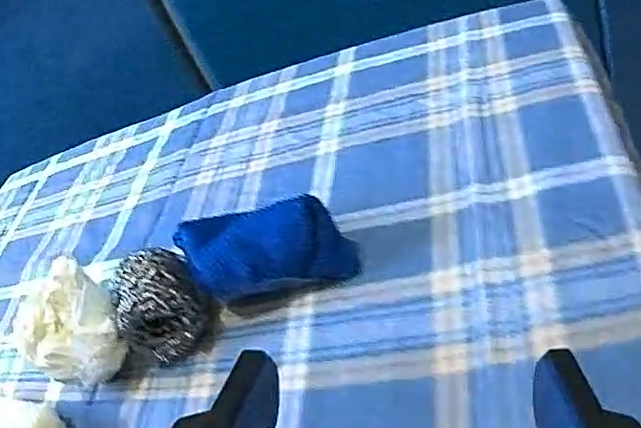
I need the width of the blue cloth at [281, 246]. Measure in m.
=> 0.037
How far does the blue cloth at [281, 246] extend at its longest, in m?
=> 0.071
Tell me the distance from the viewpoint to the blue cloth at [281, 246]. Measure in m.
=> 0.248
